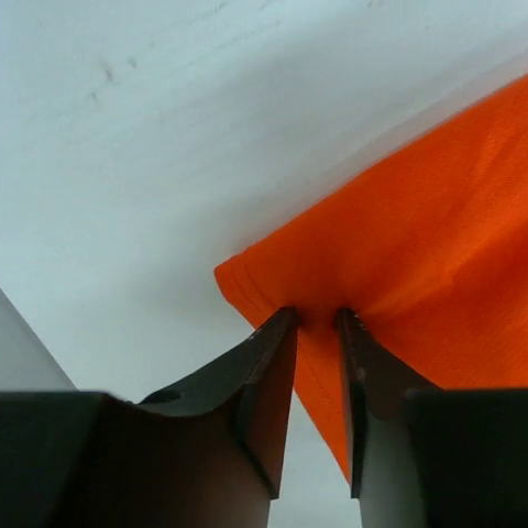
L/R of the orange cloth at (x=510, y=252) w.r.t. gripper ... Right.
